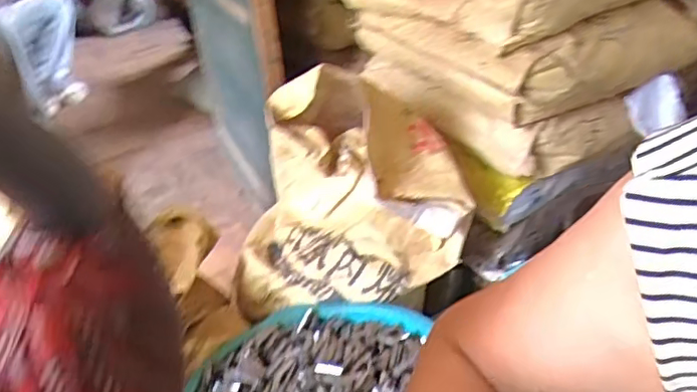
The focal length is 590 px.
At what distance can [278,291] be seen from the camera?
0.95 m

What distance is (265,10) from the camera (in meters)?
1.09

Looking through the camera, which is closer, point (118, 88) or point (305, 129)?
point (305, 129)

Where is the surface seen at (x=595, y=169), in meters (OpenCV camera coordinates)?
(0.430, -0.046, 1.031)

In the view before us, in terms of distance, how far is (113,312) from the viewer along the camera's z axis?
0.25m

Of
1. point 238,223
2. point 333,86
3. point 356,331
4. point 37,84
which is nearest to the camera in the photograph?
point 356,331

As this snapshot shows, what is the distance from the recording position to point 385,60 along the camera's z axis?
1.14 meters

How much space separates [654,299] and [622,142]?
82.1 centimetres

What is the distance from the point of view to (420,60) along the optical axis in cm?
100.6

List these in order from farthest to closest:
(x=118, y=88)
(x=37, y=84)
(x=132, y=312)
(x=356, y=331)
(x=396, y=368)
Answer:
1. (x=118, y=88)
2. (x=37, y=84)
3. (x=356, y=331)
4. (x=396, y=368)
5. (x=132, y=312)

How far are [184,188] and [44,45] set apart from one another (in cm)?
90.1

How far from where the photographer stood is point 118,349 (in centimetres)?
25.7

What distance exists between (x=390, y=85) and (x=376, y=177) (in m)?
0.31

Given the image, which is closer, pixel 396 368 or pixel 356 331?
pixel 396 368

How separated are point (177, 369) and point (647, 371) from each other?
0.733 feet

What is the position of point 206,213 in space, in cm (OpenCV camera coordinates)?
(-38.0, 4.7, 158.1)

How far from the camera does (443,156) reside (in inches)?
35.08

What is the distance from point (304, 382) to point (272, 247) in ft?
1.06

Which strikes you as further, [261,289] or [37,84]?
[37,84]

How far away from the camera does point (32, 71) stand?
82.14 inches

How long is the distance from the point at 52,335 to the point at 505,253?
871 millimetres

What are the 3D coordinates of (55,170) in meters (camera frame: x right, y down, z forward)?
(-0.108, -0.009, 0.217)

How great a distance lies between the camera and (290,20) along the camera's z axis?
49.04 inches
